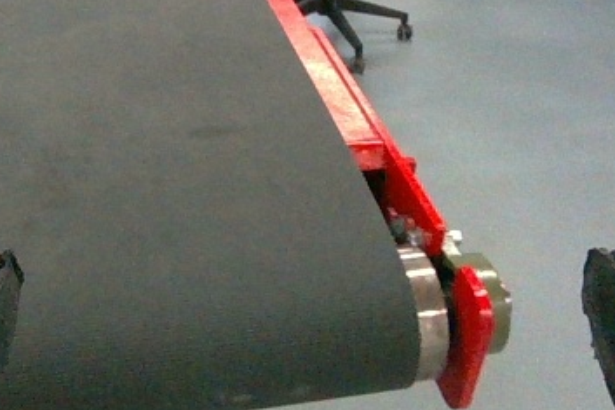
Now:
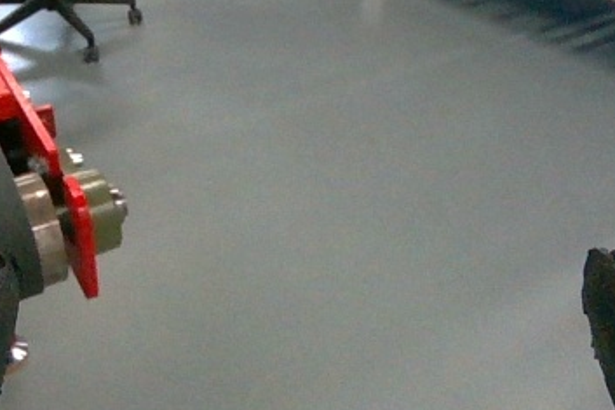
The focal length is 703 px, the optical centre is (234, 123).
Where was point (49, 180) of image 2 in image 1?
[432, 257]
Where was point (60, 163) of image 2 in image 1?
[444, 240]
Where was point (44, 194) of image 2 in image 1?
[430, 274]
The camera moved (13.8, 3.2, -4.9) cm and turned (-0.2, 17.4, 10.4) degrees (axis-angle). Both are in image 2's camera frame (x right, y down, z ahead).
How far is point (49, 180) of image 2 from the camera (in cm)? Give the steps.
Same point in image 1: (432, 257)
Lens distortion: small
Corrected for the turn = (432, 257) rotated by (0.2, -17.4, -10.4) degrees = (234, 232)
Parallax in x = 234 - 49 = 185 px
Pixels from centre = 234 - 234 = 0 px
Depth = (focal length · move right - pixels from centre · move ahead) / parallax = (703 · 13.8 - 0 · (-4.9)) / 185 = (9701.4 - 0) / 185 = 9701.4 / 185 = 52.4 cm
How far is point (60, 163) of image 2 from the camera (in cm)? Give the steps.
Same point in image 1: (444, 240)
Lens distortion: small
Corrected for the turn = (444, 240) rotated by (0.2, -17.4, -10.4) degrees = (242, 213)
Parallax in x = 242 - 60 = 182 px
Pixels from centre = 242 - 234 = 8 px
Depth = (focal length · move right - pixels from centre · move ahead) / parallax = (703 · 13.8 - 8 · (-4.9)) / 182 = (9701.4 - (-39.2)) / 182 = 9740.6 / 182 = 53.5 cm
